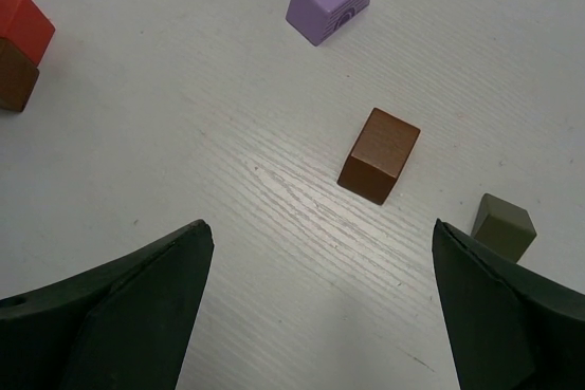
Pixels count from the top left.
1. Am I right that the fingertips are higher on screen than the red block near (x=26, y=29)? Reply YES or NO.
NO
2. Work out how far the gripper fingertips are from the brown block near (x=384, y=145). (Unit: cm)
9.3
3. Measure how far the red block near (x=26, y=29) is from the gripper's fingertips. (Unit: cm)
21.7
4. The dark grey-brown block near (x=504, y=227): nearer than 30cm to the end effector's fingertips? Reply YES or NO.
YES
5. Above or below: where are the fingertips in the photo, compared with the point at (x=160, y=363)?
above
